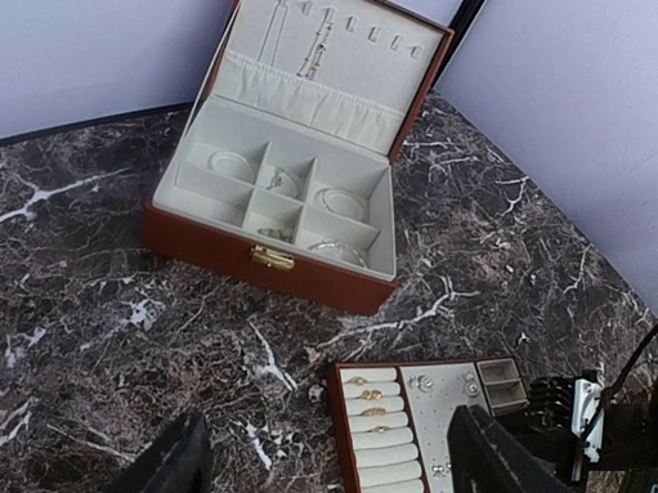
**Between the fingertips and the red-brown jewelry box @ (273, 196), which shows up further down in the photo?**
the fingertips

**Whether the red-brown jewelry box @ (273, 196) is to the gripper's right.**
no

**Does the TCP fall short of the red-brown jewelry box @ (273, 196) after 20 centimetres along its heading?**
yes

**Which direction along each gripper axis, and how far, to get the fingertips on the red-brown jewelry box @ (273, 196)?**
5.2 centimetres left, 8.9 centimetres down, 33.9 centimetres forward

